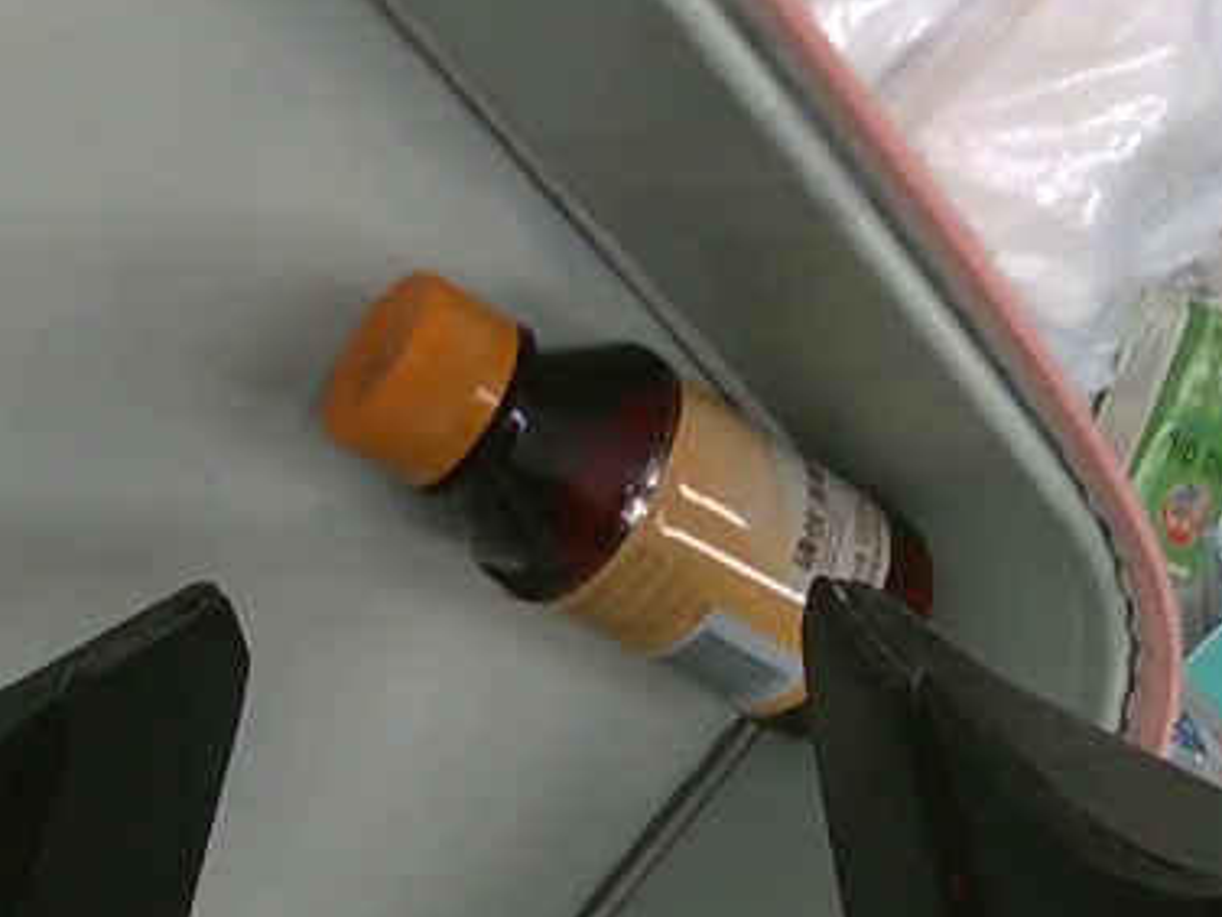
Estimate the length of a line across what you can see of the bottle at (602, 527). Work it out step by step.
Physical size ≈ 3.9 cm
Edges: (550, 605), (698, 387)
Apparent size = √((698 − 550)² + (605 − 387)²) = 263 px
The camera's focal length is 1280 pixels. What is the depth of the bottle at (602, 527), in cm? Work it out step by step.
Distance from the camera = focal length × physical size / apparent size = 1280 × 3.9 / 263 = 19.0 cm
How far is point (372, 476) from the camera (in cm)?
21.8
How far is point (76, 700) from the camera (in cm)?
10.2
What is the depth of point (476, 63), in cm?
20.3
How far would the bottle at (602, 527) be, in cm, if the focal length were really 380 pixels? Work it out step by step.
Distance from the camera = focal length × physical size / apparent size = 380 × 3.9 / 263 = 5.6 cm
